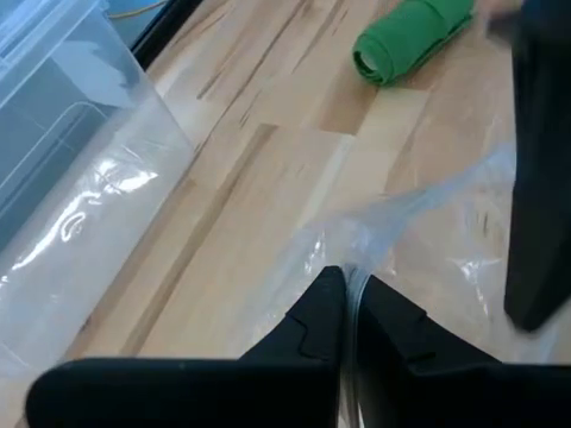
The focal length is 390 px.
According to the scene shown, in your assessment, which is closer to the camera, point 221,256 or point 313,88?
point 221,256

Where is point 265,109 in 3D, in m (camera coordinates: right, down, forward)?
(-0.017, -0.092, 0.342)

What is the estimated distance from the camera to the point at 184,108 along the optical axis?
0.380m

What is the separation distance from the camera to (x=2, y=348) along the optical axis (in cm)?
29.5

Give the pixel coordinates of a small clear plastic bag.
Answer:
(434,243)

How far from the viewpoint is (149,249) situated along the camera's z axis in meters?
0.302

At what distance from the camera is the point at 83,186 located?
36.4cm

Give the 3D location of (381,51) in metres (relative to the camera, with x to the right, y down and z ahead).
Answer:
(0.072, -0.121, 0.285)

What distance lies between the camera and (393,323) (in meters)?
0.068

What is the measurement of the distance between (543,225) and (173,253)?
251mm

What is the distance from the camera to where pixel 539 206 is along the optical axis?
0.092m

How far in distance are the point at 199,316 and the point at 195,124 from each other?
18.6cm

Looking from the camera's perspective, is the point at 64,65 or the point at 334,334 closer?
the point at 334,334

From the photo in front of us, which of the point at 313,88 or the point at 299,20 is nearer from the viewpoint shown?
the point at 313,88

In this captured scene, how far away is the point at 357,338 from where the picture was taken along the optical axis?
0.083 m

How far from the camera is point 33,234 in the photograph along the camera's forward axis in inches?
13.80

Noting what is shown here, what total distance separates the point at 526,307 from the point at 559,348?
0.406 feet

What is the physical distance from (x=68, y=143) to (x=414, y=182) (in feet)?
1.132
